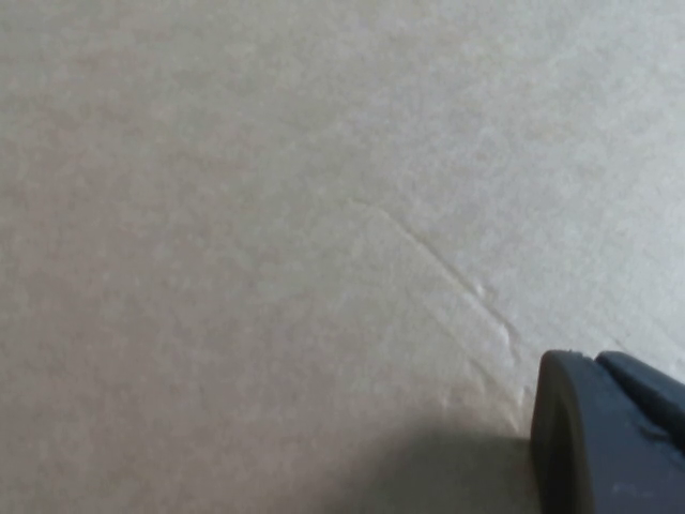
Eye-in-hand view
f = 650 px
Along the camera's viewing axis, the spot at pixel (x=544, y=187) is 15 centimeters out.
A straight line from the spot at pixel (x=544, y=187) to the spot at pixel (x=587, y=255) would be 2 centimeters long.
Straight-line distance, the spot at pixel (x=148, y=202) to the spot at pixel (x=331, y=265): 4 centimeters.
